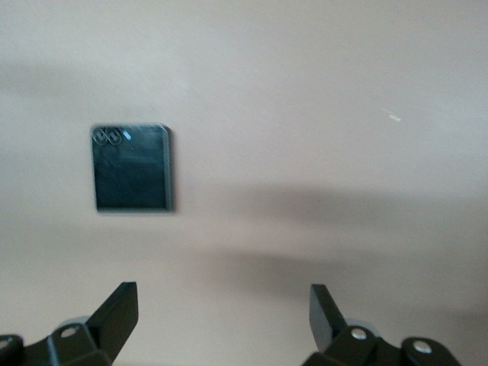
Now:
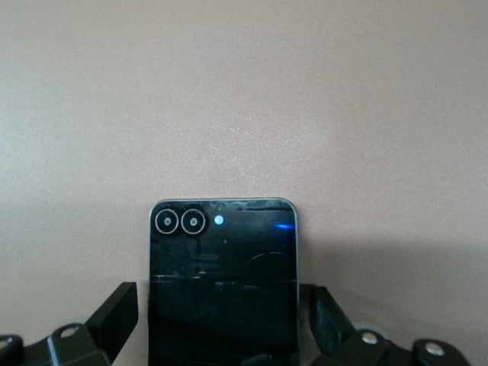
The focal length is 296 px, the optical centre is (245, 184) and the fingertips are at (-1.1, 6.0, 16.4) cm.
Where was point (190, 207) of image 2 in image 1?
[111, 128]
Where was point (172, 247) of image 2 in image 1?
[104, 151]
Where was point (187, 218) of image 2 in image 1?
[111, 135]
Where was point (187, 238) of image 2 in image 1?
[112, 146]
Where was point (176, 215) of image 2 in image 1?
[104, 133]
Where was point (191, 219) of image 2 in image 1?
[113, 136]
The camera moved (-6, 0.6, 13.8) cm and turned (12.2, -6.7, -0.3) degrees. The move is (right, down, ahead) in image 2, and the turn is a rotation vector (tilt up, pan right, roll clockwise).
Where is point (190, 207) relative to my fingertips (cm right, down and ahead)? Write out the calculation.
In image 1: (111, 128)
Lens distortion: small
Corrected for the turn = (111, 128) rotated by (-12.2, 6.7, 0.3) degrees = (153, 192)
Disparity in x = 153 - 190 = -37 px
Pixels from centre = 153 - 245 = -92 px
Depth = (focal length * move right - pixels from centre * move ahead) / disparity = (296 * (-6) - (-92) * 13.8) / (-37) = (-1776 - (-1269.6)) / (-37) = -506.4 / (-37) = 13.7 cm
Right of the camera = (x - centre x) * depth / focal length = (190 - 245) * 13.7 / 296 = -2.5 cm
Down from the camera = (y - centre y) * depth / focal length = (207 - 184) * 13.7 / 296 = 1.1 cm
From the fingertips = (right, down, depth) - fingertips = (-2.5, 1.1, 13.7) - (-1.1, 6.0, 16.4) = (-1.4, -4.9, -2.7) cm
Would the fingertips close on that exact spot? no
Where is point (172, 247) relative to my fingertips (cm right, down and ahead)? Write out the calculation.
In image 1: (104, 151)
Lens distortion: small, but the parallax is too slight for a reliable depth
Estimated depth ≈ 14.4 cm
Right of the camera = (x - centre x) * depth / focal length = (172 - 245) * 14.4 / 296 = -3.6 cm
Down from the camera = (y - centre y) * depth / focal length = (247 - 184) * 14.4 / 296 = 3.1 cm
From the fingertips = (right, down, depth) - fingertips = (-3.6, 3.1, 14.4) - (-1.1, 6.0, 16.4) = (-2.5, -2.9, -2.0) cm
Would the fingertips close on that exact spot? no
